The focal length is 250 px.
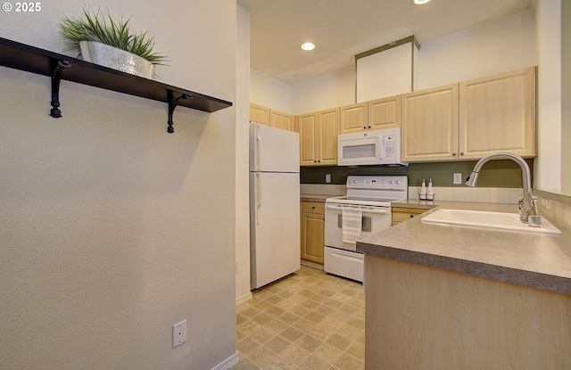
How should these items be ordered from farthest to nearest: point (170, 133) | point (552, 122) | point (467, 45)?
point (467, 45), point (552, 122), point (170, 133)

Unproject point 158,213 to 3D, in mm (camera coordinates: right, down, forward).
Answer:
(-618, 139, 1194)

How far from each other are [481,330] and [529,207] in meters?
0.88

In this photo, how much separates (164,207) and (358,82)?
9.42ft

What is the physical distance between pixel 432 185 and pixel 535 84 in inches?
48.1

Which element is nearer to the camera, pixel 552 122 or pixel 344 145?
pixel 552 122

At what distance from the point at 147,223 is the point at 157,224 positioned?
0.05m

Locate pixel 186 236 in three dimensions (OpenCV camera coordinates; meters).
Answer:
(-0.53, 0.27, 1.30)

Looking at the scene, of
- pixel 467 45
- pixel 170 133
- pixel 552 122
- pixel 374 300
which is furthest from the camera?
pixel 467 45

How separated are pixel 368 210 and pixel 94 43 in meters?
2.50

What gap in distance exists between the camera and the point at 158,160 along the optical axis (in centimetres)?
119

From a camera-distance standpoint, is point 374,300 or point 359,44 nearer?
point 374,300

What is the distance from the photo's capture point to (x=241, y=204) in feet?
7.86

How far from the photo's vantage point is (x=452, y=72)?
2713mm

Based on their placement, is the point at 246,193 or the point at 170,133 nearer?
the point at 170,133

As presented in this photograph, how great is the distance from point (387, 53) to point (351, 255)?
7.97ft

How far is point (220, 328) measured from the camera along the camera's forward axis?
1466 mm

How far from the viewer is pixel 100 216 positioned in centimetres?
102

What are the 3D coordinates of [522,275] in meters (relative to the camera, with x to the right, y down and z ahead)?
(0.63, 0.24, 0.66)

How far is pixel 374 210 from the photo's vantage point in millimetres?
2617

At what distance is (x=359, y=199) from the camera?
3074 millimetres

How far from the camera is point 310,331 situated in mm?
1896

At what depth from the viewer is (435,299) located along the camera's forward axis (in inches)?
32.3
